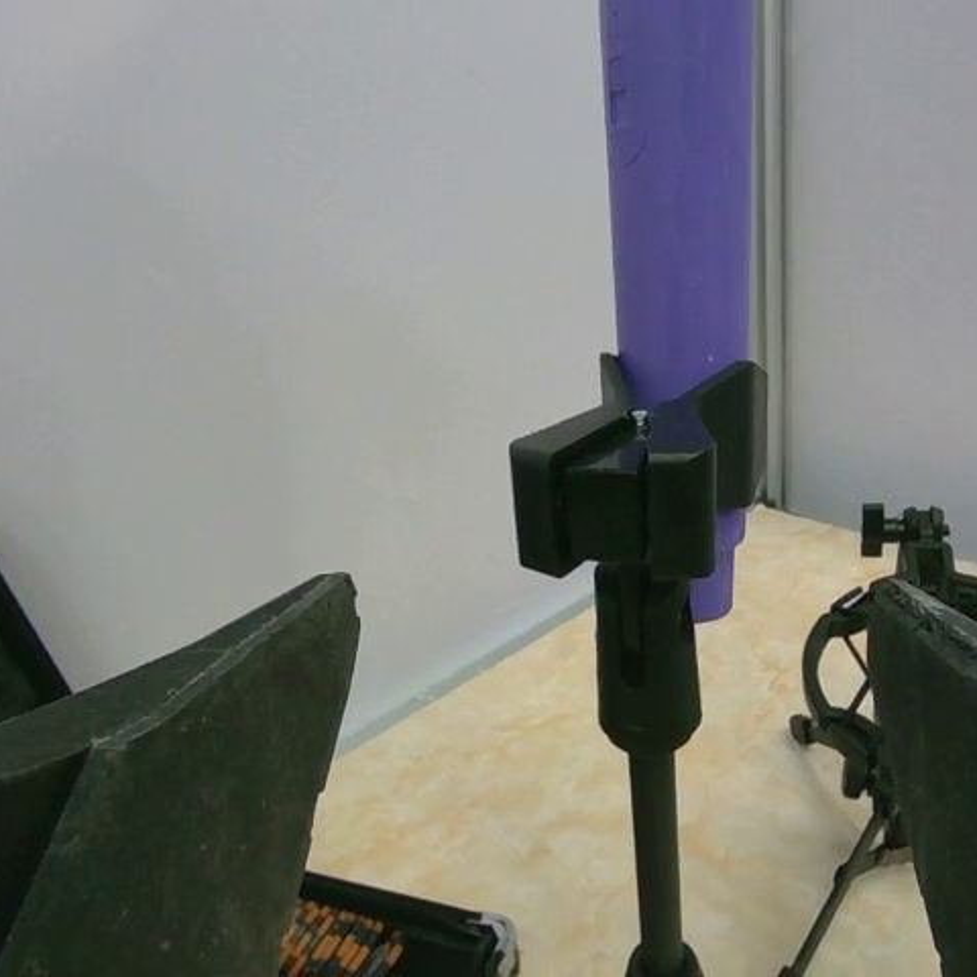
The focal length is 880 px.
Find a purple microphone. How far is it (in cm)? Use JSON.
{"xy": [676, 186], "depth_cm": 19.4}
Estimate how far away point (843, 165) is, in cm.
76.4
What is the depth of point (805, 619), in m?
0.668
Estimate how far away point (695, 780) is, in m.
0.515
